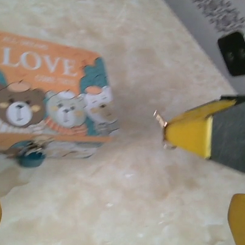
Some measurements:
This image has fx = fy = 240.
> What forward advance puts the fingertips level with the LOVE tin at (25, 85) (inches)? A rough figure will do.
Roughly 7 inches.
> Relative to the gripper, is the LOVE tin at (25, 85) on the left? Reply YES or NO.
YES
